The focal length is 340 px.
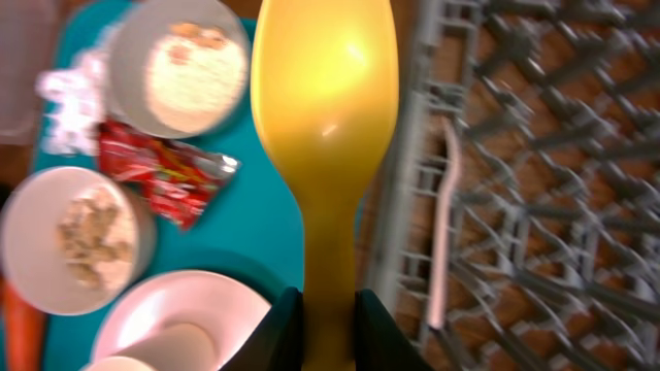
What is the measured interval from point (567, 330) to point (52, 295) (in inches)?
16.71

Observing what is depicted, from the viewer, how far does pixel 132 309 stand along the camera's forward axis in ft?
0.950

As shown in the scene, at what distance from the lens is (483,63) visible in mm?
274

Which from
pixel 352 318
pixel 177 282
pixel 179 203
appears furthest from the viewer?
pixel 177 282

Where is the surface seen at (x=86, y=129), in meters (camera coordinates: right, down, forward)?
(-0.208, -0.047, 0.286)

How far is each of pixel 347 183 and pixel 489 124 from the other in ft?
0.729

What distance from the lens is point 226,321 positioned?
0.954 ft

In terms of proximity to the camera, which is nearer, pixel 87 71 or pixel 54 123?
pixel 87 71

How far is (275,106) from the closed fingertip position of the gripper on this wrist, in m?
0.063

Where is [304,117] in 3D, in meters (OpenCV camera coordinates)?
(-0.007, -0.021, 0.106)

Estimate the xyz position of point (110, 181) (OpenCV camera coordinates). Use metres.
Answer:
(-0.172, -0.001, 0.264)

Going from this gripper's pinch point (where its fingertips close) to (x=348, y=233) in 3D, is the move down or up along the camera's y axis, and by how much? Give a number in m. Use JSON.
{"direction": "up", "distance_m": 0.021}

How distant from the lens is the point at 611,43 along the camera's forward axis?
0.265m

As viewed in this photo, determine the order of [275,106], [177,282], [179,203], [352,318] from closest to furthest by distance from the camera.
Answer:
[352,318], [275,106], [179,203], [177,282]

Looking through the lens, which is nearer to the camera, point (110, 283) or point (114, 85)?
point (114, 85)

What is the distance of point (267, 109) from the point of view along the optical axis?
0.108 meters

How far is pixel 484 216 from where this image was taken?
27.4cm

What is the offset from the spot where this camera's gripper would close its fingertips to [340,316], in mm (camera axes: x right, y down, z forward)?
(4, -1, -9)

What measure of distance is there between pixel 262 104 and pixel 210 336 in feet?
0.846

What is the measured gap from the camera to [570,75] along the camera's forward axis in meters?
0.270

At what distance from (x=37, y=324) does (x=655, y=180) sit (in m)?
0.539

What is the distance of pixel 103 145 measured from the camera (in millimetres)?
274

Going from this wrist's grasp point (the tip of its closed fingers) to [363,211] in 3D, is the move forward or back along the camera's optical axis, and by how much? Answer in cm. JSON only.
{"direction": "forward", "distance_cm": 19.5}

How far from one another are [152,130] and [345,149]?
22.7 cm

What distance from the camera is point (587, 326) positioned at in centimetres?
26.6

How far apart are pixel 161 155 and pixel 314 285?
0.231 metres

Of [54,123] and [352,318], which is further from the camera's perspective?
[54,123]
